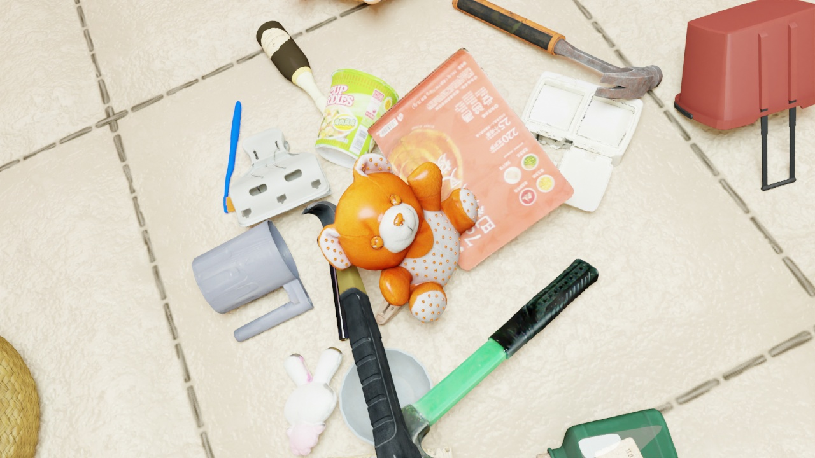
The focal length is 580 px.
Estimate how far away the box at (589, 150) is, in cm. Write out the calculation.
Opposite edges: (634, 99), (589, 211)
True size across the view ≈ 15.7 cm
Size in pixels = √((634 − 589)² + (211 − 99)²) = 121 px
Depth = focal length × true size / size in pixels = 580 × 15.7 / 121 = 75.3 cm
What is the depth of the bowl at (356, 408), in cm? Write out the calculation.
Opposite edges: (348, 427), (416, 360)
True size across the view ≈ 10.9 cm
Size in pixels = √((416 − 348)² + (427 − 360)²) = 95 px
Depth = focal length × true size / size in pixels = 580 × 10.9 / 95 = 66.5 cm
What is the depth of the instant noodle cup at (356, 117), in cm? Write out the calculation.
Opposite edges: (372, 74), (329, 161)
True size across the view ≈ 13.0 cm
Size in pixels = √((372 − 329)² + (161 − 74)²) = 97 px
Depth = focal length × true size / size in pixels = 580 × 13.0 / 97 = 77.7 cm
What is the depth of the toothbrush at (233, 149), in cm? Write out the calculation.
Opposite edges: (239, 101), (225, 212)
True size across the view ≈ 16.1 cm
Size in pixels = √((239 − 225)² + (212 − 101)²) = 112 px
Depth = focal length × true size / size in pixels = 580 × 16.1 / 112 = 83.4 cm
